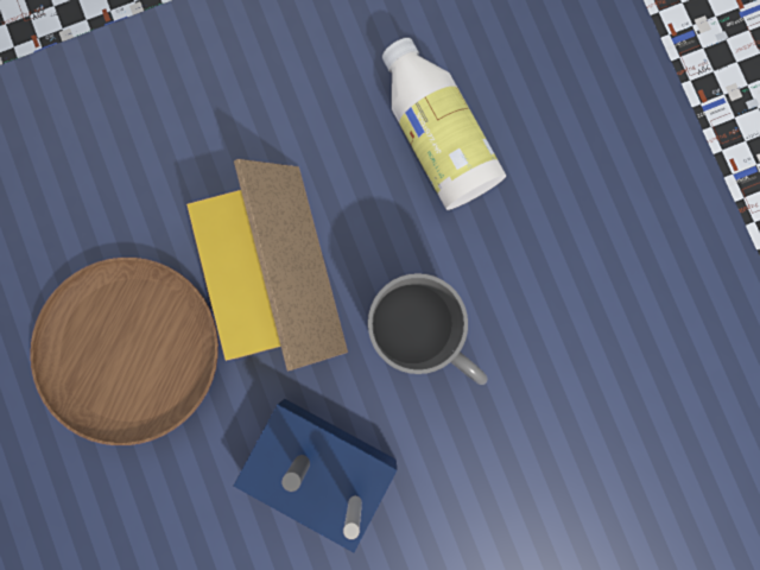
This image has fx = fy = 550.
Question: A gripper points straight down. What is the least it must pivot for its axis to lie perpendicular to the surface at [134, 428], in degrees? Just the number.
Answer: 26

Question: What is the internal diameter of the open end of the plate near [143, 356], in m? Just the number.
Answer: 0.159

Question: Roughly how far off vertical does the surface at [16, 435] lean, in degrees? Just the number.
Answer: 90

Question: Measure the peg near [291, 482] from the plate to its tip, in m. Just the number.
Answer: 0.055

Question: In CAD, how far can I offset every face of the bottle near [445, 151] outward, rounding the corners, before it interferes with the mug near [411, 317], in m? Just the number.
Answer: 0.066

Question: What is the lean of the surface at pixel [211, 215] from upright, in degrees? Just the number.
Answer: 90

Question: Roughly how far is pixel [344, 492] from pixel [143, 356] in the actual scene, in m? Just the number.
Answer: 0.216

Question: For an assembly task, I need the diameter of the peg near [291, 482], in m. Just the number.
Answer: 0.013

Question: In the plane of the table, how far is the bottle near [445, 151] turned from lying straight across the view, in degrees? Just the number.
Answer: 62

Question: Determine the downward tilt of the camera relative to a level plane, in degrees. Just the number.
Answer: 86

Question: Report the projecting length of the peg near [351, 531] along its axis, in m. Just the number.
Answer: 0.063

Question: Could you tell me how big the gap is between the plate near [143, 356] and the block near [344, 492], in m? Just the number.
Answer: 0.061

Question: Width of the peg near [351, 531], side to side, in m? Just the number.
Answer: 0.011

